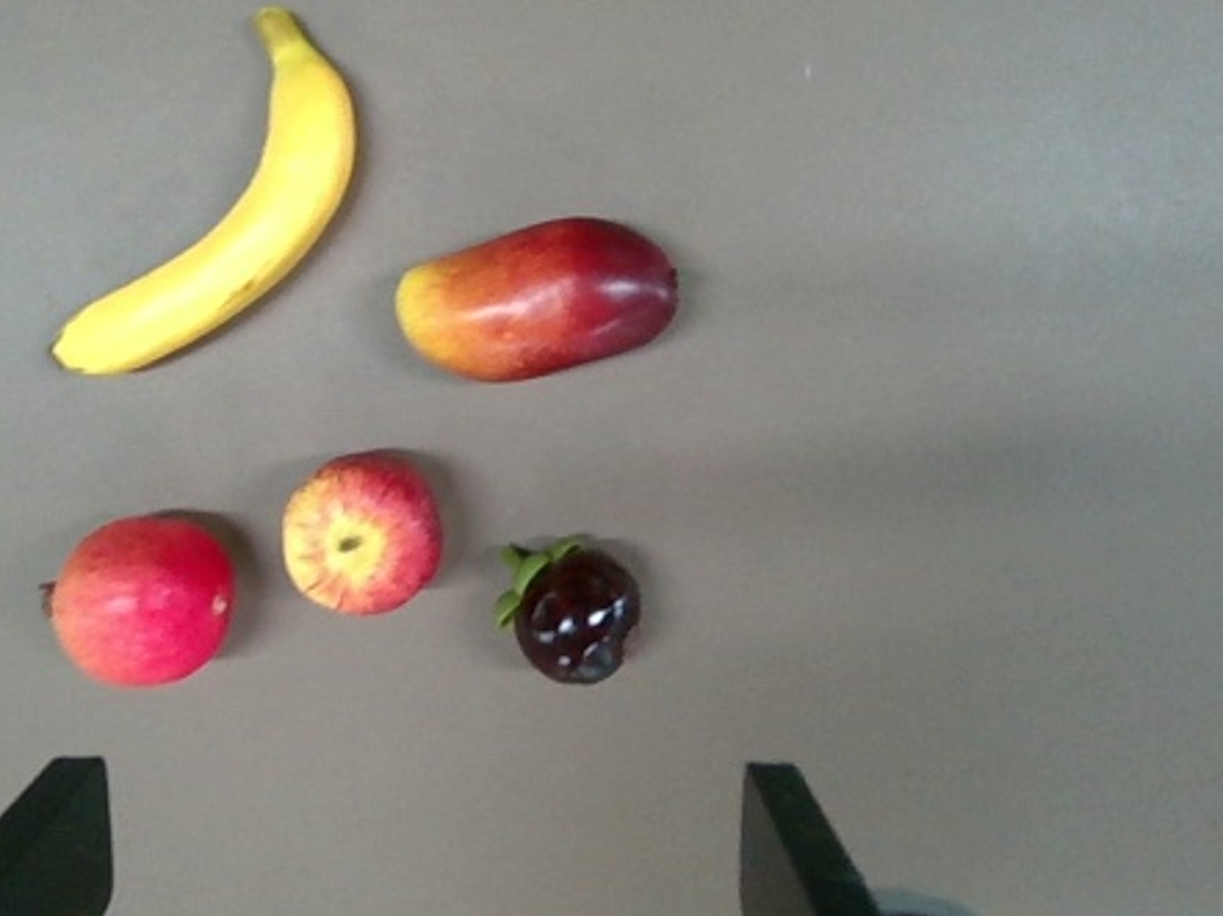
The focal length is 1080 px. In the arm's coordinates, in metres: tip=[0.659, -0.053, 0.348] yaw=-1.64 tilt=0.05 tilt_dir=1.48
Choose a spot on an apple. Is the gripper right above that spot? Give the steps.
Apple: at (363, 524)
Where the gripper would land: (513, 478)
Gap right in the picture ≈ -0.061 m
Gap up in the picture ≈ -0.010 m
Picture right, in the arm's axes = (cos(yaw), sin(yaw)) = (cos(-1.64), sin(-1.64)) = (-0.069, -0.998)
Picture up, in the arm's axes = (-sin(yaw), cos(yaw)) = (0.998, -0.069)
Move = gap right * picture right + gap up * picture up = -0.061 * (-0.069, -0.998) + (-0.010) * (0.998, -0.069) = (-0.006, 0.062) m
Target = tip + move = (0.659, -0.053) + (-0.006, 0.062) = (0.653, 0.009) m
Distance to move = sqrt((-0.006)^2 + 0.062^2) = 0.062 m
Lined up (within 0.02 m)? 0.062 >= 0.02, so no
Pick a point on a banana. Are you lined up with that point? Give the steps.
Banana: at (291, 200)
Where the gripper would land: (513, 478)
Gap right in the picture ≈ -0.094 m
Gap up in the picture ≈ 0.130 m
Picture right, in the arm's axes = (cos(yaw), sin(yaw)) = (cos(-1.64), sin(-1.64)) = (-0.069, -0.998)
Picture up, in the arm's axes = (-sin(yaw), cos(yaw)) = (0.998, -0.069)
Move = gap right * picture right + gap up * picture up = -0.094 * (-0.069, -0.998) + 0.130 * (0.998, -0.069) = (0.136, 0.085) m
Target = tip + move = (0.659, -0.053) + (0.136, 0.085) = (0.795, 0.032) m
Distance to move = sqrt(0.136^2 + 0.085^2) = 0.160 m
Lined up (within 0.02 m)? 0.160 >= 0.02, so no
